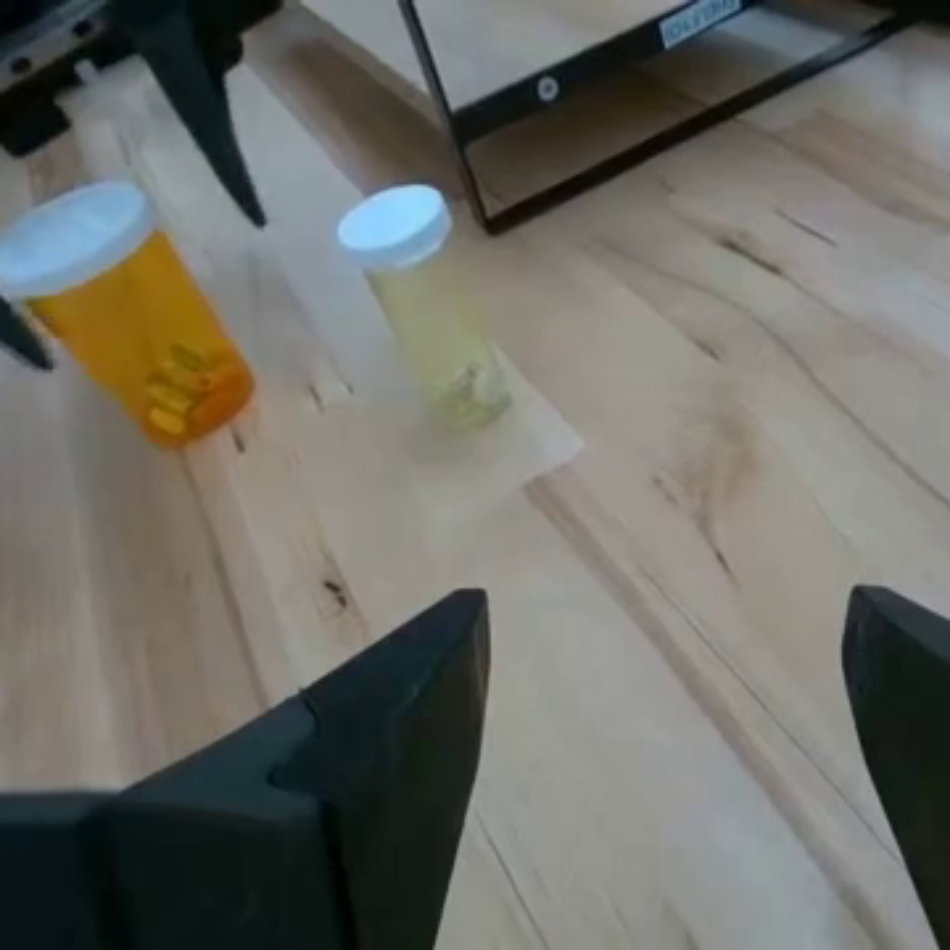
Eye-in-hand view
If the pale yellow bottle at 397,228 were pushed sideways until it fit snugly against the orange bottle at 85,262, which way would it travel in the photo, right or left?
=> left
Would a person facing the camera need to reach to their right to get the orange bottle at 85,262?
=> yes
